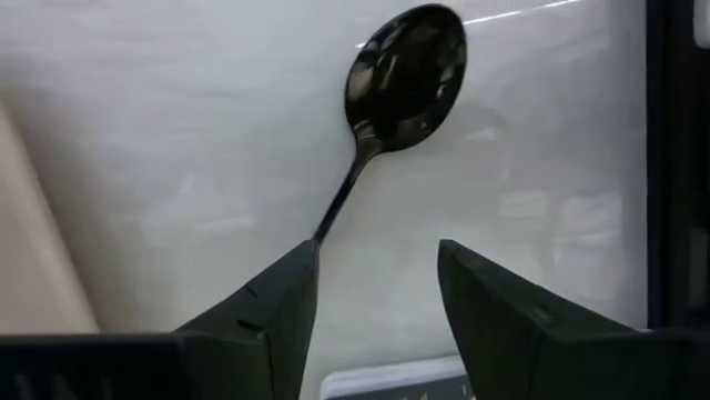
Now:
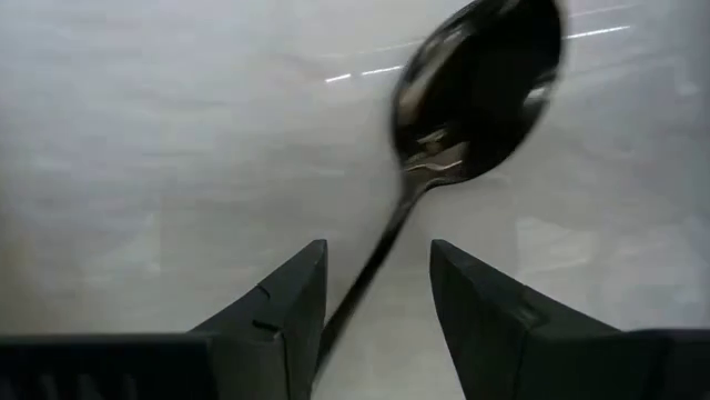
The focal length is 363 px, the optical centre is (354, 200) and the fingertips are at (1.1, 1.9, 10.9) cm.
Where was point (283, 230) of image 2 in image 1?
[270, 181]
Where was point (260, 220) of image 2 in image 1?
[254, 173]
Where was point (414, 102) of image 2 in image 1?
[361, 83]
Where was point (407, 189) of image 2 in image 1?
[359, 154]
